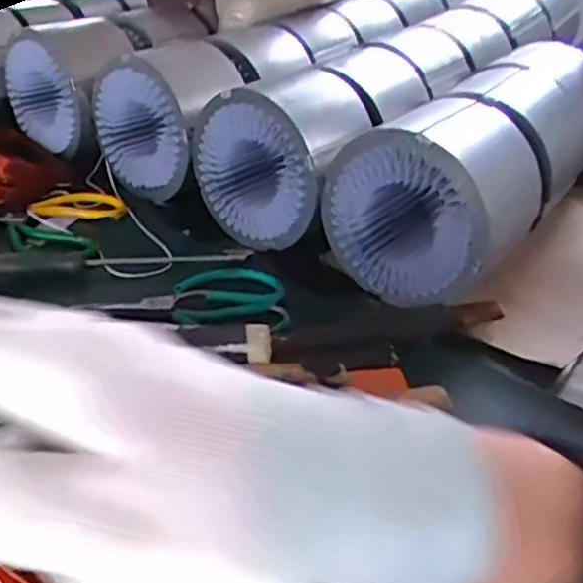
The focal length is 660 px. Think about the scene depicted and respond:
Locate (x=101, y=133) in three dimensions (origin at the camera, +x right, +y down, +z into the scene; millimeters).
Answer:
(-225, -187, 769)

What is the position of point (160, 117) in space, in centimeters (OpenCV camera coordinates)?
(-13.8, -18.3, 68.7)

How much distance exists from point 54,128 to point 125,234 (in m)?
0.209

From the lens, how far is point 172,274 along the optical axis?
63.3 cm

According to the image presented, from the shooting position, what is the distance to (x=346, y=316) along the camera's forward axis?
62.2 centimetres

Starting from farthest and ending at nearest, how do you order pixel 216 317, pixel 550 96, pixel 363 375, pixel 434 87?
pixel 434 87 > pixel 550 96 > pixel 216 317 > pixel 363 375

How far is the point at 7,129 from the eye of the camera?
83.6 centimetres

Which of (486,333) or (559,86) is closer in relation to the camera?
(486,333)

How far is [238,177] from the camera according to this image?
25.81 inches

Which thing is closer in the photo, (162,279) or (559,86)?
(162,279)

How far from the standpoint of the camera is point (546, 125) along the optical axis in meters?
0.701

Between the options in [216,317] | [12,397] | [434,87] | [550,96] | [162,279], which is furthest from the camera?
[434,87]

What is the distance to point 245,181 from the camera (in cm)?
65.2

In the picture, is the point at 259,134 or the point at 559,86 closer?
the point at 259,134

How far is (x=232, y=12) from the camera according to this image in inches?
35.73

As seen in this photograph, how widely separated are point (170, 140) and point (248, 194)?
113 millimetres

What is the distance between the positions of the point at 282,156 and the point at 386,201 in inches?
4.37

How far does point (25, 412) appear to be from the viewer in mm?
149

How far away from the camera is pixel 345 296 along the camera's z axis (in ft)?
2.065

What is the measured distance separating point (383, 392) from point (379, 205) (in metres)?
0.171

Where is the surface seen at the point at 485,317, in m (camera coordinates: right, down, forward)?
(0.164, 0.022, 0.570)

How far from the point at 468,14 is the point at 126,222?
1.862 feet

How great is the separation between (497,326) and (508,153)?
0.152m
